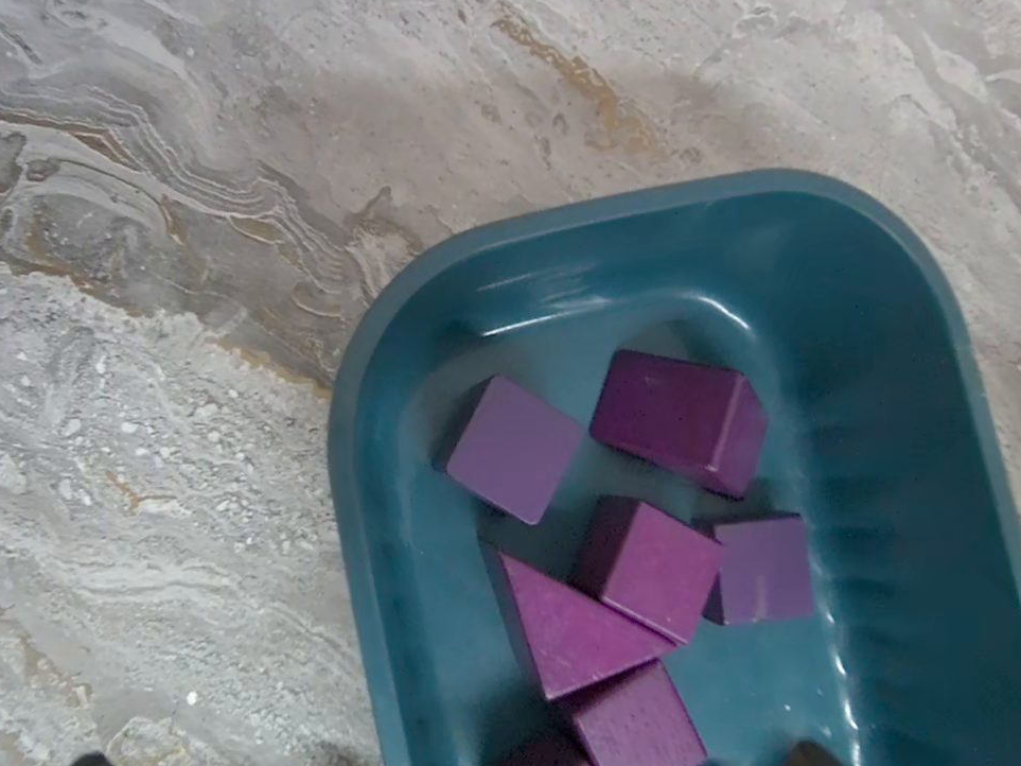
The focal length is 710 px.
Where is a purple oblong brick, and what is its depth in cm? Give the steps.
Position in the image: (676, 412)
Edge pixels: (602, 389), (762, 444)
Size in the image = sqrt((762 - 602)**2 + (444 - 389)**2) = 169 px
Physical size ~ 5.0 cm
Distance from the camera = focal length * physical size / size in the image = 710 * 5.0 / 169 = 21.0 cm
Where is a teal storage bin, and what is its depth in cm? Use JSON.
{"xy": [761, 271], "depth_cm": 22.0}
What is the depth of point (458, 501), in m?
0.22
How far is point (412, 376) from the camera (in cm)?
22.1
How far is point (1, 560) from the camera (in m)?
0.20
